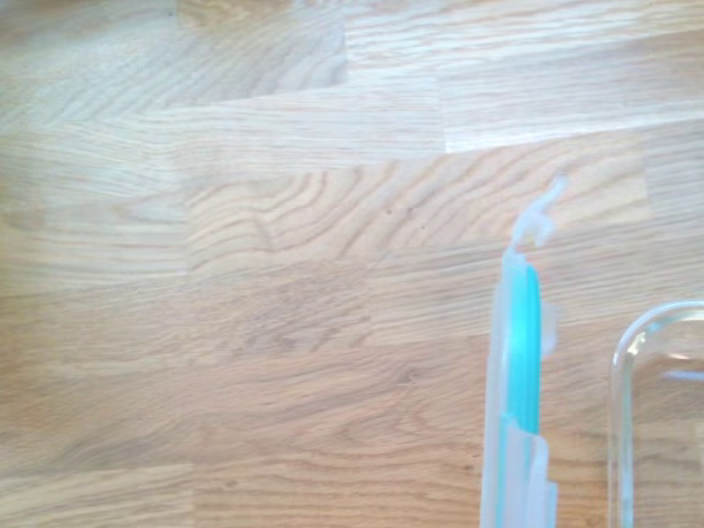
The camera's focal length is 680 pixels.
1. Along the viewing direction, how far away is the spot at pixel column 60, row 142 in centimetres? Round it. Number only.
41
2. Along the viewing direction, how far away is the spot at pixel column 349, row 484 in centimetres? Round it. Number only.
34
3. Along the viewing direction, how far away is the spot at pixel column 130, row 416 in centimetres? Round it. Number only.
37
4. Along the viewing direction, how far away is the spot at pixel column 168, row 262 in centimetres? Round it. Number only.
39
